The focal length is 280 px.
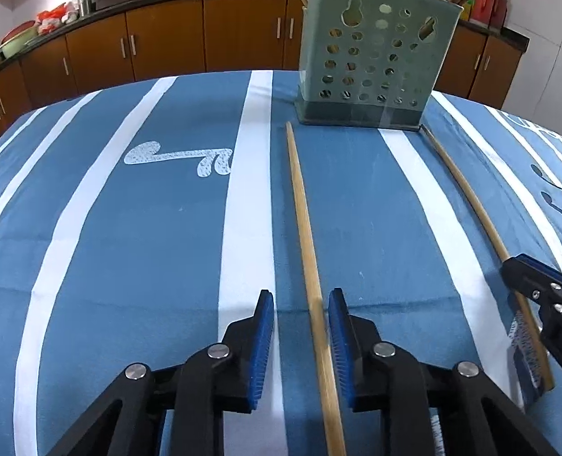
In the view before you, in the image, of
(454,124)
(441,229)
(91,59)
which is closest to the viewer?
(441,229)

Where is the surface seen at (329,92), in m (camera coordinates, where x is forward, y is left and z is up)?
(0.223, -0.042, 0.120)

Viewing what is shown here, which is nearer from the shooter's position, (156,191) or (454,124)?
(156,191)

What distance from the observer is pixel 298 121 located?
249mm

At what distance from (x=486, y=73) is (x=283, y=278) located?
1.924m

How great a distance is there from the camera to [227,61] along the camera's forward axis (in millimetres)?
1157

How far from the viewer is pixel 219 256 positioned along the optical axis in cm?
14.9

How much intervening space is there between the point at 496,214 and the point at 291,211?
170 mm

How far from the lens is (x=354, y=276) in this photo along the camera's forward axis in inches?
5.62

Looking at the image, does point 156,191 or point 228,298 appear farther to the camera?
point 156,191

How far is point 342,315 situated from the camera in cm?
9.5

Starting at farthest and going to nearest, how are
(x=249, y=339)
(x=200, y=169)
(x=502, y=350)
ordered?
1. (x=200, y=169)
2. (x=502, y=350)
3. (x=249, y=339)

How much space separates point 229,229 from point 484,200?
0.205 m

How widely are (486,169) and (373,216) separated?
0.164 m

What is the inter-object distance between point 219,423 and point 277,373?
6.1cm

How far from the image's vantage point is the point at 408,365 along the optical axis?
63 mm

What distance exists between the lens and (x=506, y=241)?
16.0 centimetres

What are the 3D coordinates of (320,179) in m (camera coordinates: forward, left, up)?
(0.193, -0.028, 0.034)

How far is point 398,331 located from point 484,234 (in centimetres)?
11.0

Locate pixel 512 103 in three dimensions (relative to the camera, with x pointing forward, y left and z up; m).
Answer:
(1.265, -1.566, 0.872)

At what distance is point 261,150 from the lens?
21.3 cm

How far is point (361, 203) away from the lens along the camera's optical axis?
0.179m

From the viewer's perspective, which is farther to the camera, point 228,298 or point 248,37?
point 248,37
